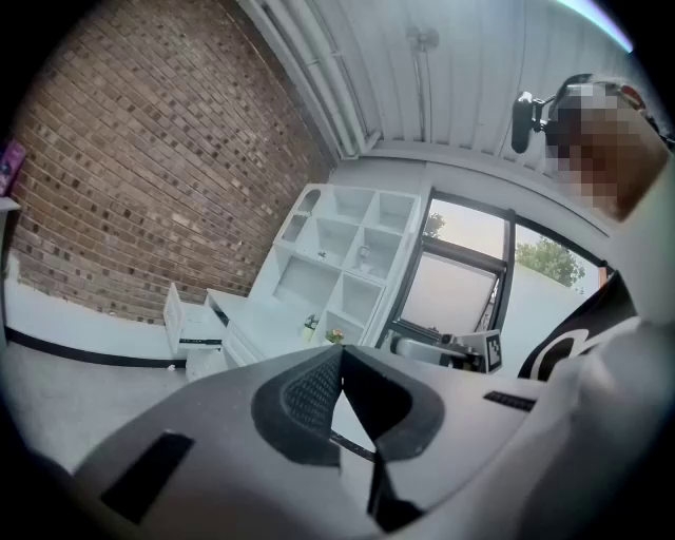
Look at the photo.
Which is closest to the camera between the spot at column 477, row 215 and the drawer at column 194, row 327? The drawer at column 194, row 327, by the look of it.
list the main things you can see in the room A brick wall, a white shelf unit, white furniture with drawers, a window, ceiling pipes and a person at the right.
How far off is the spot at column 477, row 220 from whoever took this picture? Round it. 1.3 m, roughly.
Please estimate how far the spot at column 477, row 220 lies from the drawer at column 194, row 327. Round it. About 2.4 m.
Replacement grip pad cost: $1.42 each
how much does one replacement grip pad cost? A replacement grip pad costs $1.42.
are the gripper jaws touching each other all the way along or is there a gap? There's a gap between the jaws.
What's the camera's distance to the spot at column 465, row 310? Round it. I'd say 1.2 m.
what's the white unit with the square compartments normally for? It's for storing and displaying things like books and ornaments.
